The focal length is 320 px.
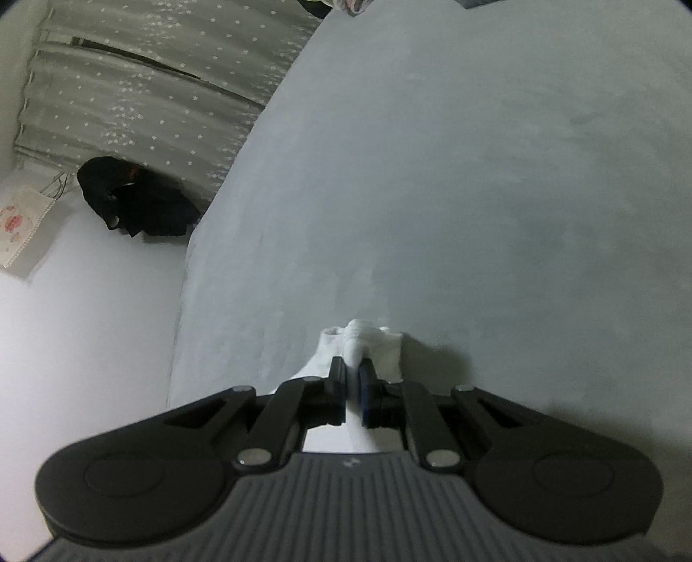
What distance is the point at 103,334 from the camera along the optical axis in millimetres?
1631

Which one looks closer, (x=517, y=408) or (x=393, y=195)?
(x=517, y=408)

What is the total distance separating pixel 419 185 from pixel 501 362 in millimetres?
156

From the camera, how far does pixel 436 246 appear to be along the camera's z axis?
0.21 m

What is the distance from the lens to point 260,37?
165.2 cm

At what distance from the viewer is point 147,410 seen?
1.54 metres

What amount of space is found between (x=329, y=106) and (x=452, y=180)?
38.6 centimetres

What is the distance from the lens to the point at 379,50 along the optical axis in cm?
41.1

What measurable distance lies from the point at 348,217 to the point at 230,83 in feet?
7.26

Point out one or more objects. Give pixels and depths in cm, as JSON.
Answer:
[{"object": "grey star-patterned curtain", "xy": [143, 87], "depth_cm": 165.2}, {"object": "dark bag", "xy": [134, 199], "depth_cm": 202.6}]

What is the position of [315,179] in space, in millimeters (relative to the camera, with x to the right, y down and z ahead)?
(-48, -149, 433)

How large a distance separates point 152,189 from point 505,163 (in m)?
2.61

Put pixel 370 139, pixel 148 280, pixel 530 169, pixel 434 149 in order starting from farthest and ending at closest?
1. pixel 148 280
2. pixel 370 139
3. pixel 434 149
4. pixel 530 169

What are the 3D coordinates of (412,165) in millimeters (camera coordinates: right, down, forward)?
(54, -104, 261)

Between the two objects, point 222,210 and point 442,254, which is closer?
point 442,254

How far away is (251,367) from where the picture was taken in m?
0.43

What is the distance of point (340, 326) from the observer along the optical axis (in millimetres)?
280

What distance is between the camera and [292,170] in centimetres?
54.5
